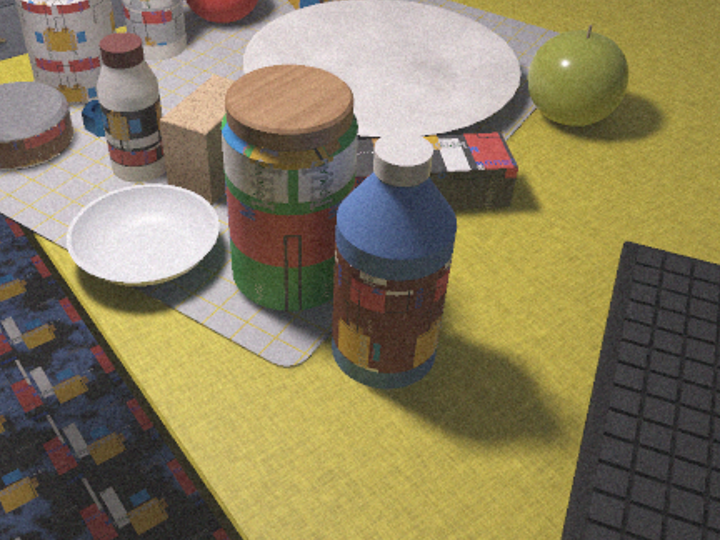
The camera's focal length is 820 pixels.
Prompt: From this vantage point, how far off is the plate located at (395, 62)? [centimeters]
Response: Approximately 78.0 cm.

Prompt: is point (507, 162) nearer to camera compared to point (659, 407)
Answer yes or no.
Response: No.

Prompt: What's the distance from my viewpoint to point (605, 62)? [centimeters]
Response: Approximately 66.7 cm.

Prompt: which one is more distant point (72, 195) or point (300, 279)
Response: Point (72, 195).

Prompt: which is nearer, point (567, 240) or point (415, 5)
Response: Point (567, 240).

